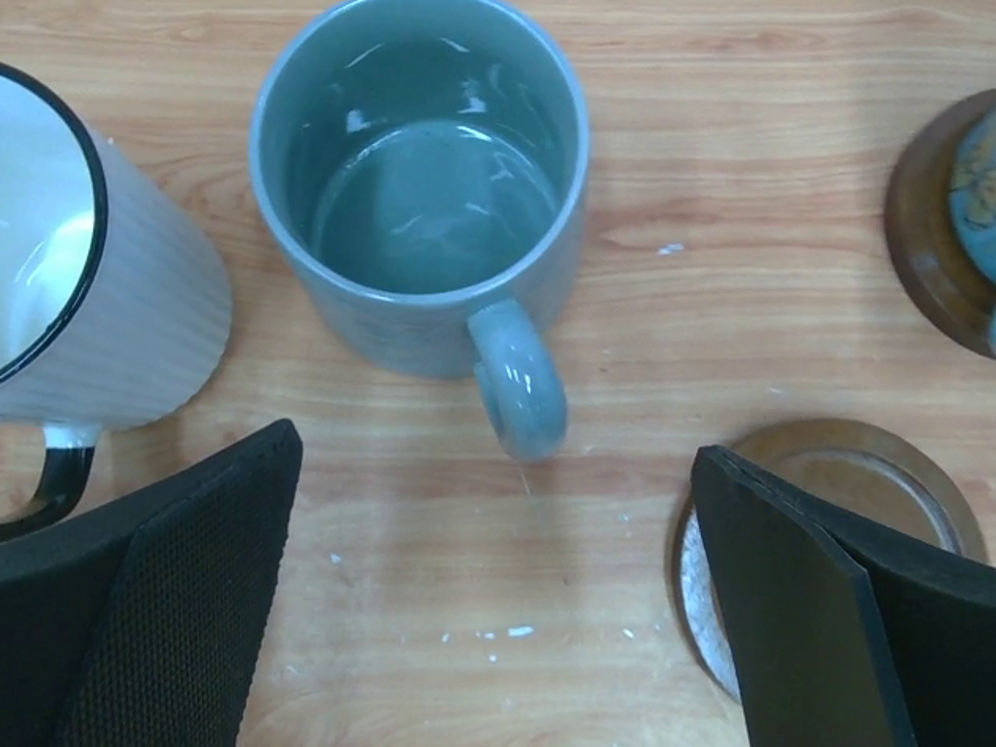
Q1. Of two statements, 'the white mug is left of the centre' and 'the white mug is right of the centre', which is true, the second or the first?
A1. the first

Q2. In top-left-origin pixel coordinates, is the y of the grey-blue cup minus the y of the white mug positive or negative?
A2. negative

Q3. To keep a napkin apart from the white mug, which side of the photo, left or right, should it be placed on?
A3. right

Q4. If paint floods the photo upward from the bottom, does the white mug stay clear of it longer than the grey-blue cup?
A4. no

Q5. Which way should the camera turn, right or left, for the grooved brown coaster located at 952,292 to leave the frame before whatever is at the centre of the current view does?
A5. left

